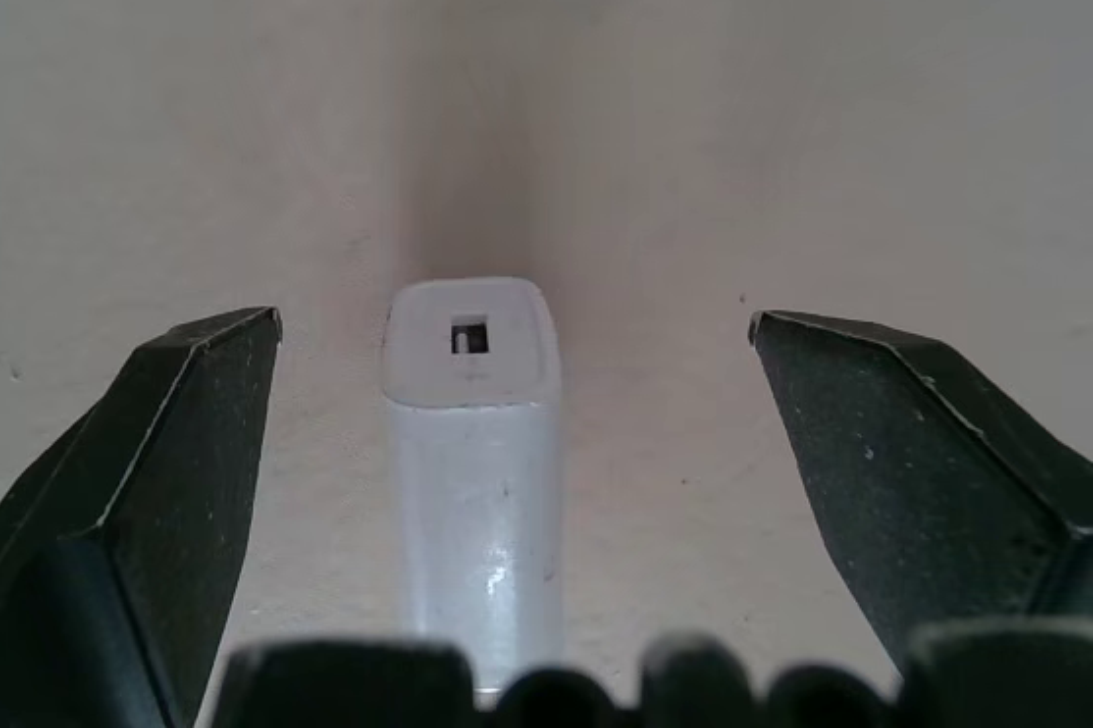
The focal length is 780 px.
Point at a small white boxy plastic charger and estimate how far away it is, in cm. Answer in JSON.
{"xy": [471, 364], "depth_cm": 10.5}
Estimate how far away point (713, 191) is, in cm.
12.7
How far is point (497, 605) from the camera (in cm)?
10.5
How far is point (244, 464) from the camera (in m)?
0.090
